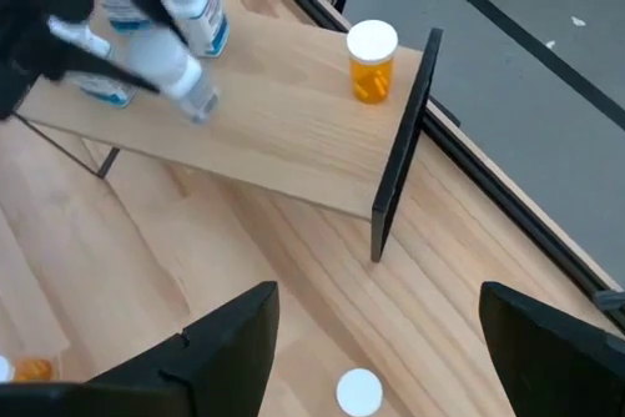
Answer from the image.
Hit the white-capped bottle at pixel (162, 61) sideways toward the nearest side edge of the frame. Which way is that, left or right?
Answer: Left
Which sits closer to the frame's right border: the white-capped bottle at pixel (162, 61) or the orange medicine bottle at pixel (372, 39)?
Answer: The orange medicine bottle
